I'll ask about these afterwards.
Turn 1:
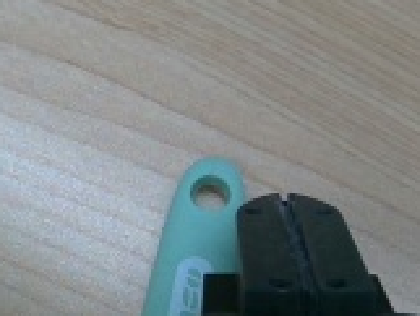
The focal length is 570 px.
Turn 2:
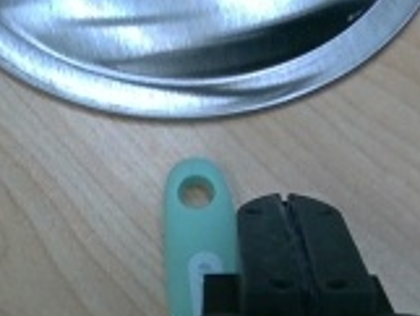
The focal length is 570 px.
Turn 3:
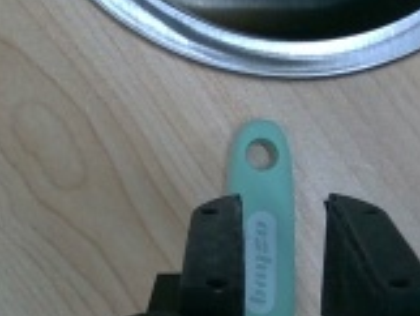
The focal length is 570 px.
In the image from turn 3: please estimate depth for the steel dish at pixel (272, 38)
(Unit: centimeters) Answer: Looks like 14.3 cm.
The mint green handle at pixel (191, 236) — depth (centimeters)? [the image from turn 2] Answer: Around 12.0 cm.
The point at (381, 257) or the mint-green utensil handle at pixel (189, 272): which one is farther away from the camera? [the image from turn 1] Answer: The point at (381, 257) is further.
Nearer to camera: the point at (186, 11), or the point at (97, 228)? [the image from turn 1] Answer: The point at (97, 228) is in front.
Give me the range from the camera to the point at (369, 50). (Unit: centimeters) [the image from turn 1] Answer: I'd say 13.7 cm.
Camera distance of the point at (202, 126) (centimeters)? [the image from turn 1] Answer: The camera is 12.8 cm from the point at (202, 126).
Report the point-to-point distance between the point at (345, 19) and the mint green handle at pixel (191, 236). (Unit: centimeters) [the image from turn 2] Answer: Roughly 6.8 cm.
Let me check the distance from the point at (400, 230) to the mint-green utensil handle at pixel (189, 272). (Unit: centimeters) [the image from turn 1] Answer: Around 5.2 cm, point to point.
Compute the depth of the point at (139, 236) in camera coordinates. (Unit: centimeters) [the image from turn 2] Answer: Depth: 12.6 cm.
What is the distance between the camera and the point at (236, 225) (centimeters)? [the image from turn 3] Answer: That's 9.1 cm.
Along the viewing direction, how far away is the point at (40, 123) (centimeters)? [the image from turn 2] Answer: Looks like 13.6 cm.
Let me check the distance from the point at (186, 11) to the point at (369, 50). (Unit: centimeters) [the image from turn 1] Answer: Best guess: 4.5 cm.
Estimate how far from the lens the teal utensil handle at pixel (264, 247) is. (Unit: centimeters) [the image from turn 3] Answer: The camera is 13.7 cm from the teal utensil handle at pixel (264, 247).
